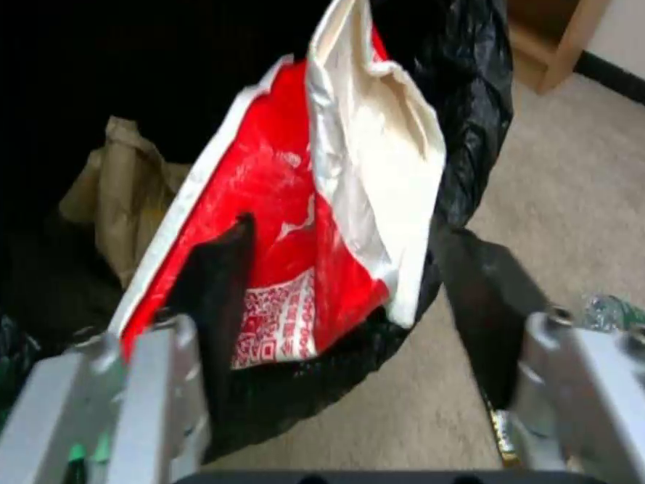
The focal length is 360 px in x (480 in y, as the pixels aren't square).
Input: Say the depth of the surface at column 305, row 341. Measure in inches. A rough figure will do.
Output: 5 in
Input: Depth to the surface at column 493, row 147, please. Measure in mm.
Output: 164 mm
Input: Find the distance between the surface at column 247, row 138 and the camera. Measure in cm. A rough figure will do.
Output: 15 cm
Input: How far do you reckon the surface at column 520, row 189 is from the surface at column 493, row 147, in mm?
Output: 514 mm
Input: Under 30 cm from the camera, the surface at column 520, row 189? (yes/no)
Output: no
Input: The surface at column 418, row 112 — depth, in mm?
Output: 147 mm
